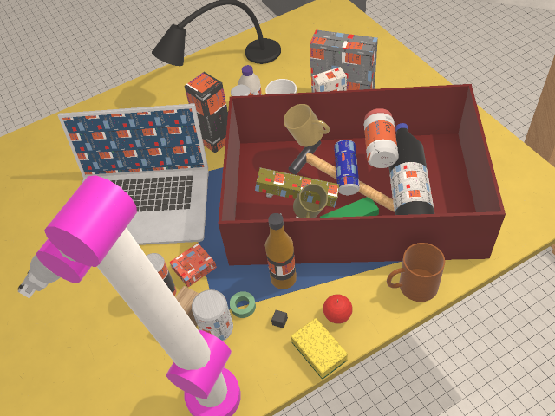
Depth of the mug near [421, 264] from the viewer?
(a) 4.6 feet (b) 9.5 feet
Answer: (a) 4.6 feet
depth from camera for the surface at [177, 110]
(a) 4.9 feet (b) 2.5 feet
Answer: (a) 4.9 feet
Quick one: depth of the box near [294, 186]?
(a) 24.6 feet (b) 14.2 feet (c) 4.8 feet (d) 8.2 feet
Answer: (c) 4.8 feet
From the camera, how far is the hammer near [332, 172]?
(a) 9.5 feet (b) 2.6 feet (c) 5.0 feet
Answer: (c) 5.0 feet
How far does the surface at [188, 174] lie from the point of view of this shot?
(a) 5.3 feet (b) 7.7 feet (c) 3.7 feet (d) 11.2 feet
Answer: (a) 5.3 feet
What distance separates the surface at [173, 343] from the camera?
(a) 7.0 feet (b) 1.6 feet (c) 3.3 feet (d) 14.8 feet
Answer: (c) 3.3 feet
